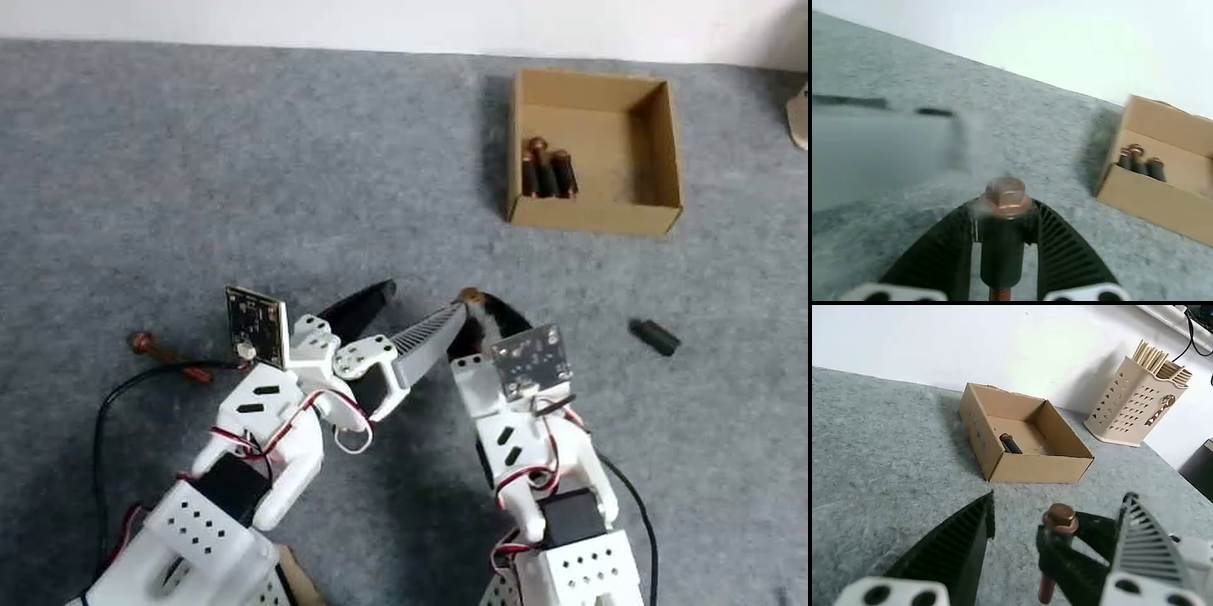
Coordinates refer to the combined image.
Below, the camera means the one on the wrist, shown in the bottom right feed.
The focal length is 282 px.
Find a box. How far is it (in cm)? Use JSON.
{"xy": [1000, 456], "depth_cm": 31.6}
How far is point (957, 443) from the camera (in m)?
0.37
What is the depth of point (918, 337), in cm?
40.6
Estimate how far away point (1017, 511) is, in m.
0.32
